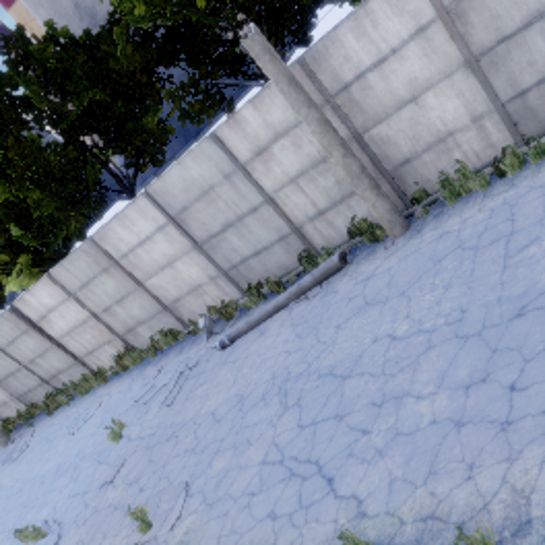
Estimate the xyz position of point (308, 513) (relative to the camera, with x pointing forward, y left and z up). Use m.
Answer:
(8.54, -0.48, -3.25)

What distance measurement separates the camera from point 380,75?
13.5 metres

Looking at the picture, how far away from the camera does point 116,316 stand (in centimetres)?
2255

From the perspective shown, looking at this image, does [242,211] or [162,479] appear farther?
[242,211]

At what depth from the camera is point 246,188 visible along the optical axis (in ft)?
55.1

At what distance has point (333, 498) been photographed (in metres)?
8.38

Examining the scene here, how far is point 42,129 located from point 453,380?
813 inches

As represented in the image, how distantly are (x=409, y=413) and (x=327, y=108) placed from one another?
779 cm

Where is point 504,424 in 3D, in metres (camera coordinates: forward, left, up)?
(7.04, -2.64, -1.71)

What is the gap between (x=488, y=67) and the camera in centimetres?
1244

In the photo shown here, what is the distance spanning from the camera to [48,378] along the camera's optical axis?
89.3 ft

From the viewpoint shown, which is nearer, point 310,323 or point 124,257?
point 310,323

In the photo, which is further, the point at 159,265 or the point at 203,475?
the point at 159,265

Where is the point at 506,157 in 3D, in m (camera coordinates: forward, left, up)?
(12.28, -4.33, 2.04)

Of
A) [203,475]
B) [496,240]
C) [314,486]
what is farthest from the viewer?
[203,475]

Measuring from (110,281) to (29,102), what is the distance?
683 centimetres

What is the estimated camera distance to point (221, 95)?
23.4 metres

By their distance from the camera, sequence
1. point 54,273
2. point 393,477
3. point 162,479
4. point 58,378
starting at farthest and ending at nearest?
point 58,378 → point 54,273 → point 162,479 → point 393,477

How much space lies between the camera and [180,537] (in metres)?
10.7

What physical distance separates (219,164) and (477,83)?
6.42m

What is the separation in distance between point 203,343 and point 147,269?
293 cm

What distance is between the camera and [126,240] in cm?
1983

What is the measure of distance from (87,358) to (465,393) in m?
19.3
